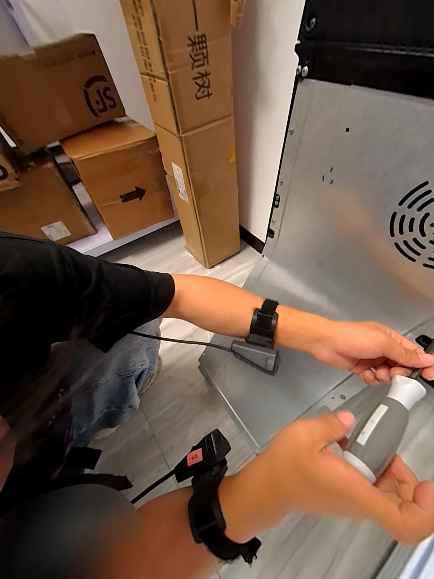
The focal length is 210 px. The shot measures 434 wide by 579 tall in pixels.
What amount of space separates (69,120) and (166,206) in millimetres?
419

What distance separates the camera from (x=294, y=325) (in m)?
0.290

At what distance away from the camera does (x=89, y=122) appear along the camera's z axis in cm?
77.1

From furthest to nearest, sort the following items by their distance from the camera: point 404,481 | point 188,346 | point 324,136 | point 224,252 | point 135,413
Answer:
point 224,252
point 188,346
point 135,413
point 324,136
point 404,481

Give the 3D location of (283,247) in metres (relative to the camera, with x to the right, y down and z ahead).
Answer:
(0.134, -0.084, 0.427)

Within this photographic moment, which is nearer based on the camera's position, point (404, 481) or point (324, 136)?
point (404, 481)

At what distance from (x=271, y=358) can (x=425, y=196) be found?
0.806ft

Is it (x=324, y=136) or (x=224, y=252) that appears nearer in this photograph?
(x=324, y=136)

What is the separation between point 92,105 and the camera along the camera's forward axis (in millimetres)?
745

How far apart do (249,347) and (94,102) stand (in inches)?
38.21

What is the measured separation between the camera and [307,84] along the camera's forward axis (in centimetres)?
25.2

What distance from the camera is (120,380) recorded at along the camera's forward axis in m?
0.389

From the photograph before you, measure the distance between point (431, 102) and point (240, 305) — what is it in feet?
0.882

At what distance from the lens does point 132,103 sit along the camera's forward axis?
0.820 m

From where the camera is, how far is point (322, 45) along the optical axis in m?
0.218

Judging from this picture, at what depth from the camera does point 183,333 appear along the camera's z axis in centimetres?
82.5

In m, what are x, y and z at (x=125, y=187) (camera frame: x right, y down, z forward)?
(-0.354, -0.392, 0.821)

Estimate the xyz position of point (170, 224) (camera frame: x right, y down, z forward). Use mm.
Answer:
(-245, -339, 1111)

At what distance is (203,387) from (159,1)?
103.3 centimetres

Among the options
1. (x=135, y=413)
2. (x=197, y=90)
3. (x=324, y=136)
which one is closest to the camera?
(x=324, y=136)

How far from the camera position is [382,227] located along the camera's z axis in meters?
0.263

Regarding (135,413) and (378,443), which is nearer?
(378,443)

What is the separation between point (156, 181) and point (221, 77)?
16.17 inches
